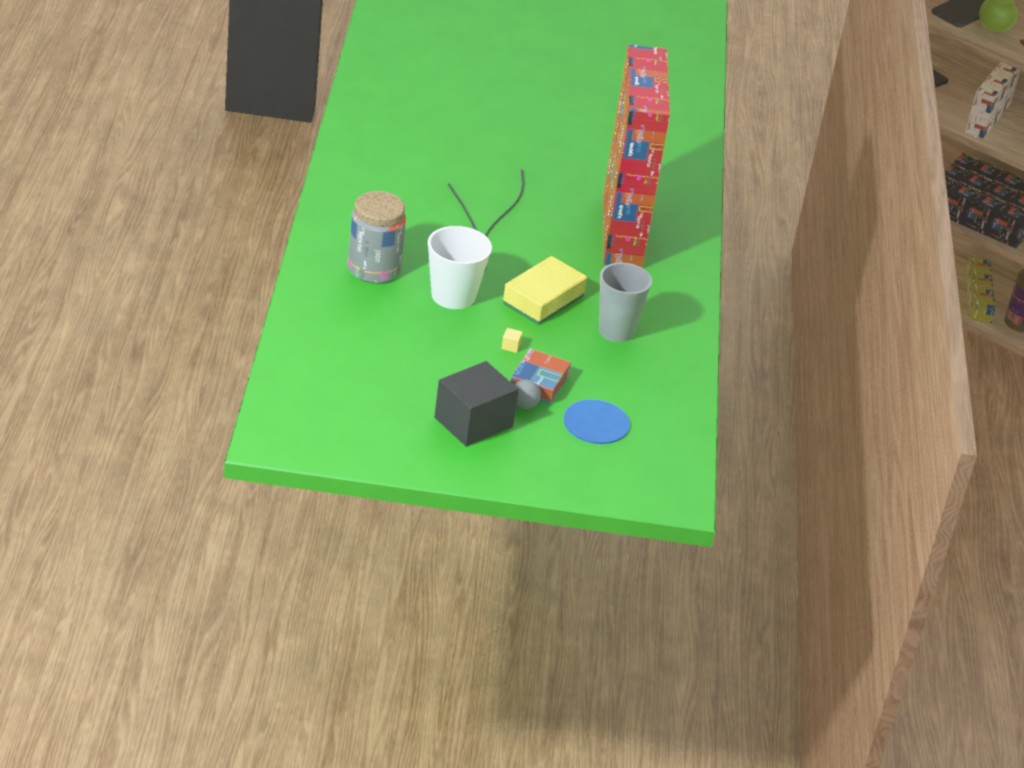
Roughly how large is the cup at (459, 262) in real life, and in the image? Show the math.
Real size ~ 11.7 cm
Edge pixels: (459, 227), (459, 308)
Size in the image = 308 - 227 = 81 px
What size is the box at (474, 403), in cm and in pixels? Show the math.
Real size ~ 11.7 cm
Edge pixels: (436, 419), (516, 387)
Size in the image = sqrt((516 - 436)**2 + (419 - 387)**2) = 86 px
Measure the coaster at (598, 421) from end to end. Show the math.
Real size ~ 8.8 cm
Edge pixels: (564, 421), (628, 421)
Size in the image = 628 - 564 = 64 px
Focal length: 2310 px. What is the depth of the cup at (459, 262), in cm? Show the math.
Depth = focal length * real size / size in the image = 2310 * 11.7 / 81 = 333.7 cm
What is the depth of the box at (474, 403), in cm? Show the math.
Depth = focal length * real size / size in the image = 2310 * 11.7 / 86 = 314.3 cm
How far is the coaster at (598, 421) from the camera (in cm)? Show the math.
Depth = focal length * real size / size in the image = 2310 * 8.8 / 64 = 317.6 cm
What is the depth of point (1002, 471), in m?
4.471
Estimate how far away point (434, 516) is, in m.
4.185
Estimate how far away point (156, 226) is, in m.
4.786
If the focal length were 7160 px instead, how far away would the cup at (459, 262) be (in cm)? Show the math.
Depth = focal length * real size / size in the image = 7160 * 11.7 / 81 = 1034.2 cm
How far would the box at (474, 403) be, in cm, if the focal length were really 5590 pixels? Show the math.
Depth = focal length * real size / size in the image = 5590 * 11.7 / 86 = 760.5 cm
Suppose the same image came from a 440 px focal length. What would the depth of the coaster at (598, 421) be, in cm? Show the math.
Depth = focal length * real size / size in the image = 440 * 8.8 / 64 = 60.5 cm
